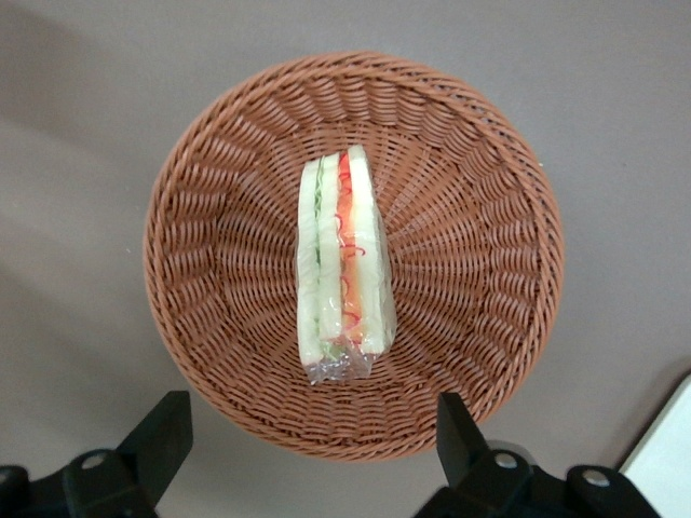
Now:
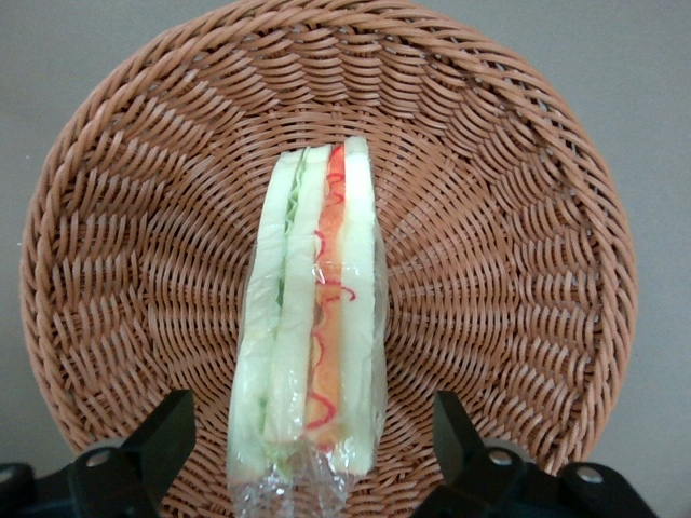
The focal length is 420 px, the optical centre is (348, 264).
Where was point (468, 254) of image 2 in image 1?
[447, 217]
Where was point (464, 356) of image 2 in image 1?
[454, 292]
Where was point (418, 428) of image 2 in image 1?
[428, 349]
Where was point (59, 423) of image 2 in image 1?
[180, 366]
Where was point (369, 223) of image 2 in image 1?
[370, 205]
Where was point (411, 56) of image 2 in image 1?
[386, 87]
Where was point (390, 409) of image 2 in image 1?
[405, 337]
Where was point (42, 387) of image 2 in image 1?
[166, 342]
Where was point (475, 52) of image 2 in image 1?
[428, 80]
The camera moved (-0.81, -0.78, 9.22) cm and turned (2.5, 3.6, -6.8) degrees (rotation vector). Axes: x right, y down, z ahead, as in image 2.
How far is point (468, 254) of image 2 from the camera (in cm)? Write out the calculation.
In image 1: (447, 217)
Lens distortion: small
With the camera's turn undone = (447, 217) rotated by (-2.5, -3.6, 6.8) degrees = (423, 246)
Disparity in x = 423 - 468 = -45 px
Pixels from centre = 423 - 348 = 75 px
Depth = (focal length * move right - pixels from centre * move ahead) / disparity = (420 * (-0.81) - 75 * 9.22) / (-45) = (-340.2 - 691.5) / (-45) = -1031.7 / (-45) = 22.9 cm
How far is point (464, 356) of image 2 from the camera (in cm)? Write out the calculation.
In image 1: (454, 292)
Lens distortion: small
With the camera's turn undone = (454, 292) rotated by (-2.5, -3.6, 6.8) degrees = (422, 321)
Disparity in x = 422 - 464 = -42 px
Pixels from centre = 422 - 348 = 74 px
Depth = (focal length * move right - pixels from centre * move ahead) / disparity = (420 * (-0.81) - 74 * 9.22) / (-42) = (-340.2 - 682.28) / (-42) = -1022.48 / (-42) = 24.3 cm
